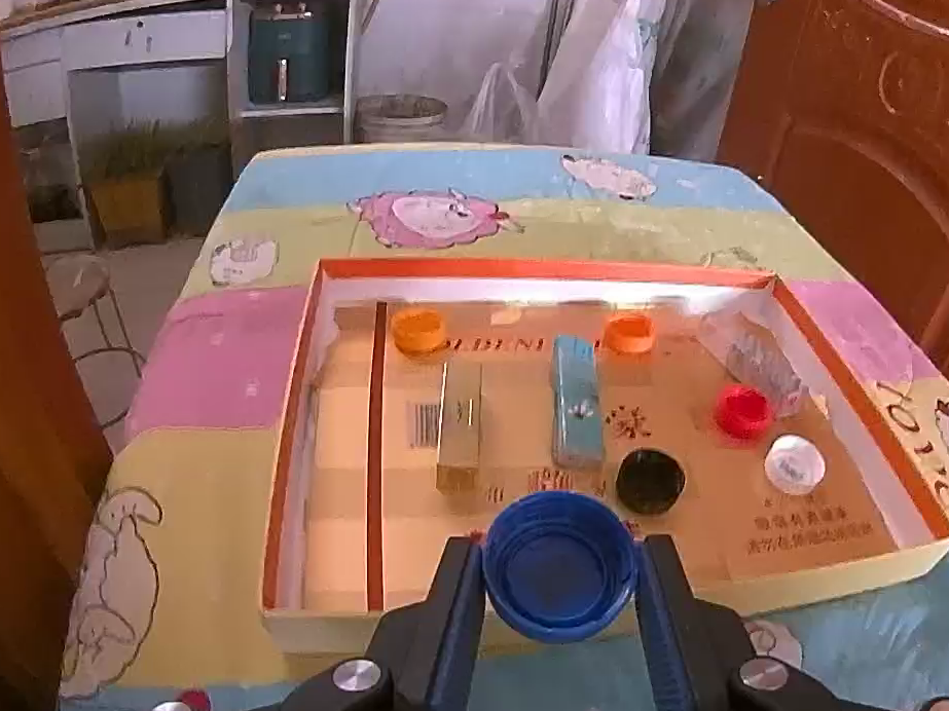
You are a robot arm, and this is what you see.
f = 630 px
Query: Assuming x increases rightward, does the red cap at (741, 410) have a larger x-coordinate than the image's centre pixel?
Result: Yes.
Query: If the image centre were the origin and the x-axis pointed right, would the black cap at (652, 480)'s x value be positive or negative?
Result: Positive.
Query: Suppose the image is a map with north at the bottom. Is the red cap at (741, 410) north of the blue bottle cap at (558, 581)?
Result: No.
